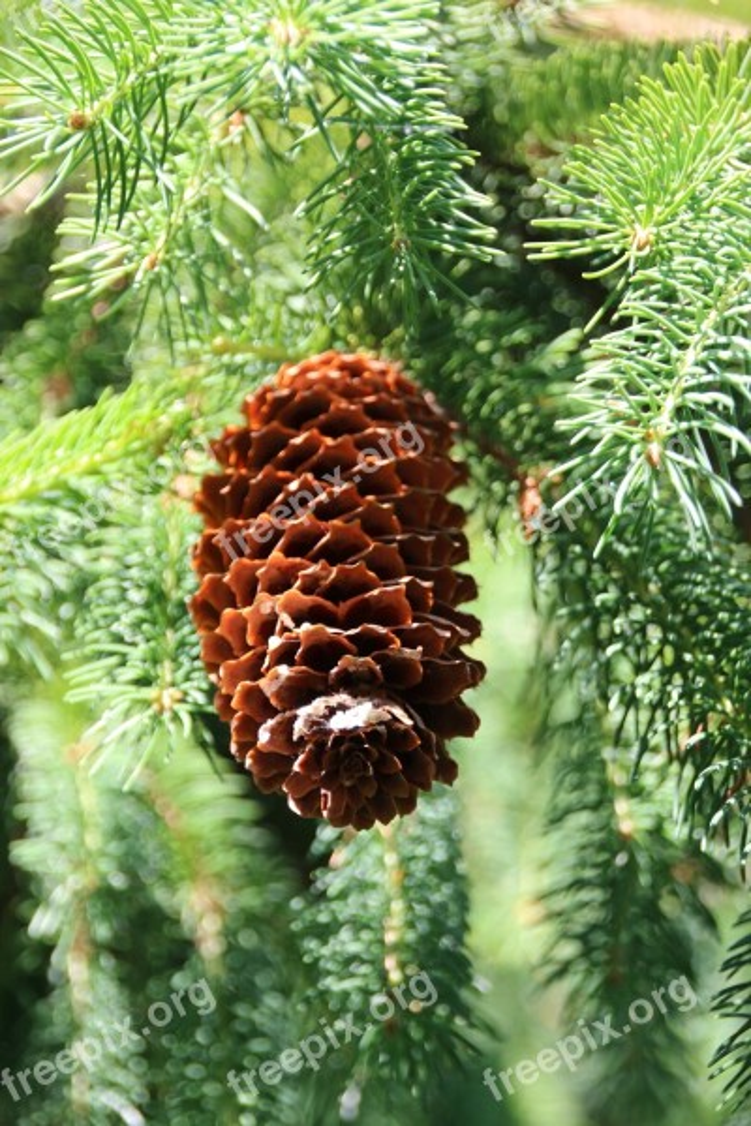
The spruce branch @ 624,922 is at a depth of 43 centimetres.
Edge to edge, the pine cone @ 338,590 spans 5 centimetres.
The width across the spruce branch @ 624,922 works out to 3 centimetres.
